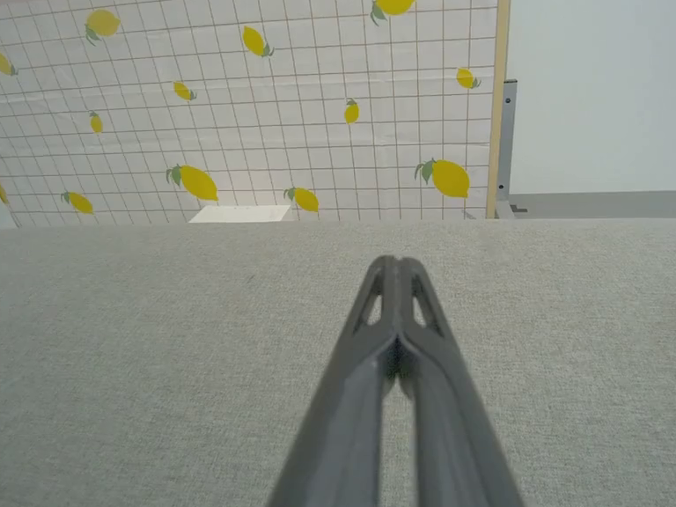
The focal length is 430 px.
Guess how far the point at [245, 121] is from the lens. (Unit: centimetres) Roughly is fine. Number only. 96
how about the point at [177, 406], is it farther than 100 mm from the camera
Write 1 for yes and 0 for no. 1
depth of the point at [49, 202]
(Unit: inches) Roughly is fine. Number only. 48
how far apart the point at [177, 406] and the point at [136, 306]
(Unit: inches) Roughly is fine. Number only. 5
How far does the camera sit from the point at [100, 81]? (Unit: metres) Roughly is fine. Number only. 0.98
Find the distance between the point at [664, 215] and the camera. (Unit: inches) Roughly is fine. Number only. 42
